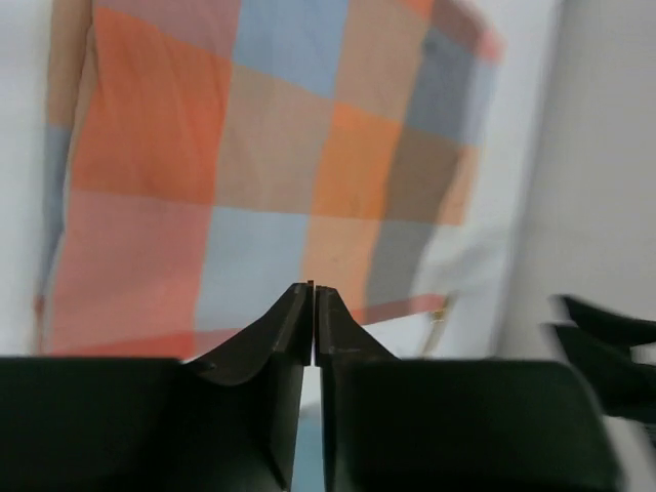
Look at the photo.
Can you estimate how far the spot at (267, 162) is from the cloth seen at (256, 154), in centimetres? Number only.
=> 1.2
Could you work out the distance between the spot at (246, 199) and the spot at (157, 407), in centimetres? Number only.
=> 29.4
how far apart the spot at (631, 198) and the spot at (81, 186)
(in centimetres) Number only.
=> 77.2
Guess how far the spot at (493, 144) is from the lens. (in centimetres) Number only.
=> 57.6
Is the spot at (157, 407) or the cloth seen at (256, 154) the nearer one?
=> spot at (157, 407)
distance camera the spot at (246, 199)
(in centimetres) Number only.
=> 32.2
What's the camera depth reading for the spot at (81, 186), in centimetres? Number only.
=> 24.0
